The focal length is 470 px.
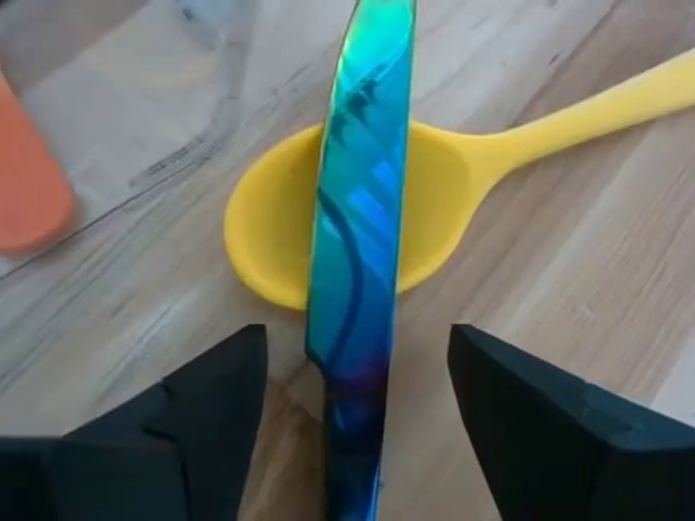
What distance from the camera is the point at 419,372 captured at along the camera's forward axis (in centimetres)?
10.0

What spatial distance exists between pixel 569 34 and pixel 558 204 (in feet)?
0.155

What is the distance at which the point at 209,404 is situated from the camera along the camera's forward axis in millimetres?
68

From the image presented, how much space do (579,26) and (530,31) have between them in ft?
0.048

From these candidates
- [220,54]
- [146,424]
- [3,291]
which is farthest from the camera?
[220,54]

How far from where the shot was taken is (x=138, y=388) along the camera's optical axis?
0.083 metres

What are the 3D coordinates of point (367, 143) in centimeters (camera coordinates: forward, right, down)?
(8.4, 0.3, -2.1)

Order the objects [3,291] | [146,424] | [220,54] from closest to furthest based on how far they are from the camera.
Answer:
[146,424]
[3,291]
[220,54]

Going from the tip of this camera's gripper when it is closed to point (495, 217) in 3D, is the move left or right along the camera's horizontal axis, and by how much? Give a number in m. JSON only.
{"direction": "right", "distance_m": 0.031}

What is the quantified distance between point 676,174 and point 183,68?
0.123 metres

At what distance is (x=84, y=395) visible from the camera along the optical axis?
8.0 centimetres

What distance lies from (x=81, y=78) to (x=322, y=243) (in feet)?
0.209

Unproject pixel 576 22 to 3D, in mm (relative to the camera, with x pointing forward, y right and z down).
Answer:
(126, 60, -62)

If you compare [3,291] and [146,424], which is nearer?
[146,424]

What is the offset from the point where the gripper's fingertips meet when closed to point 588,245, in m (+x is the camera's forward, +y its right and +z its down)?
(0.005, 0.054, -0.024)

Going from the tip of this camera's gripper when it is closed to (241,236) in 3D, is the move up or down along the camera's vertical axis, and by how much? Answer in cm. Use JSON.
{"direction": "up", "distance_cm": 2.5}

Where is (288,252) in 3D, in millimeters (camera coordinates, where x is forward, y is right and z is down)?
(89, -11, -2)

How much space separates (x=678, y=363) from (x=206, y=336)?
0.354ft

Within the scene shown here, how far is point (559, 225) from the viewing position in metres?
0.114

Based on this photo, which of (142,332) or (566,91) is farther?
(566,91)

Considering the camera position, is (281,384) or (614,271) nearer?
(281,384)

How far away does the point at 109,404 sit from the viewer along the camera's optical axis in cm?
8.1

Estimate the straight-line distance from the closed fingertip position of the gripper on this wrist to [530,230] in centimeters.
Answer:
4.8

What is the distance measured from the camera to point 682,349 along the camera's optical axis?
0.115 meters

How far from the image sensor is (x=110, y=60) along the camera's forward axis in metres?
0.097

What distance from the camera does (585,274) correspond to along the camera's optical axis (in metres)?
0.113
